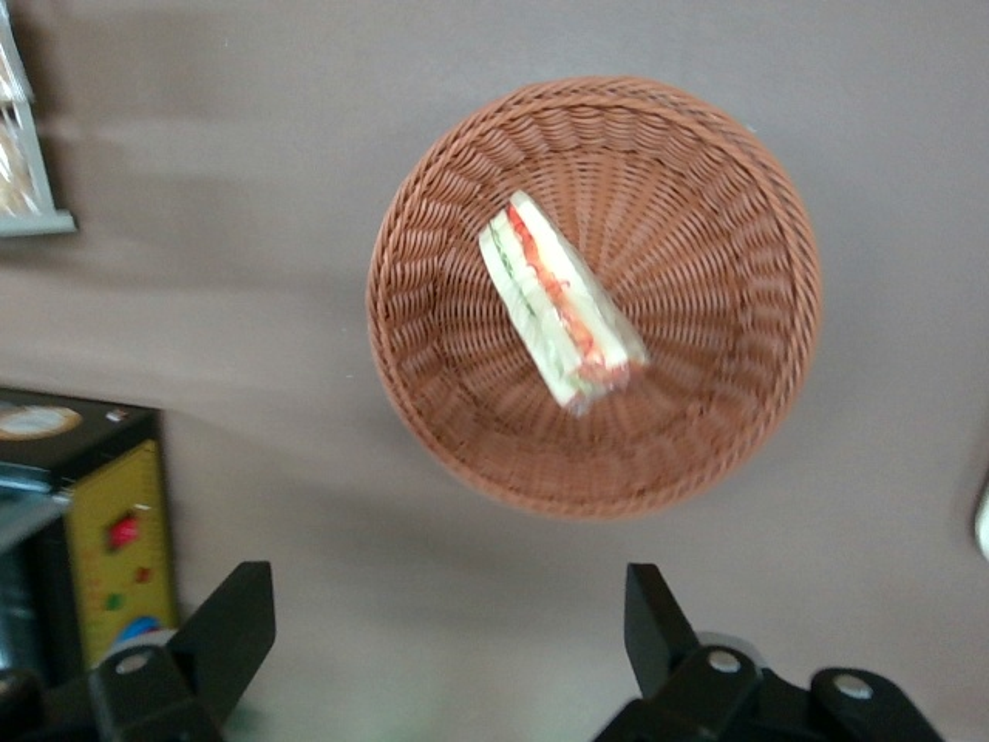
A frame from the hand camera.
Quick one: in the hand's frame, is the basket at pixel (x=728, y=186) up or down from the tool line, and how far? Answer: Move the gripper 136 mm up.
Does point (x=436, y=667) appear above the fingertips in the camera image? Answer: No.
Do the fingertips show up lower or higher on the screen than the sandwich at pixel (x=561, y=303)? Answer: The fingertips are lower in the photo.
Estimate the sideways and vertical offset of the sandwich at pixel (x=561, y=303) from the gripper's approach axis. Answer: You'd move 50 mm right and 64 mm up.
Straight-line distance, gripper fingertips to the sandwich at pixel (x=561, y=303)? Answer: Distance is 218 mm.
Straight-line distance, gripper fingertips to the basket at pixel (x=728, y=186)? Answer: Distance is 314 mm.
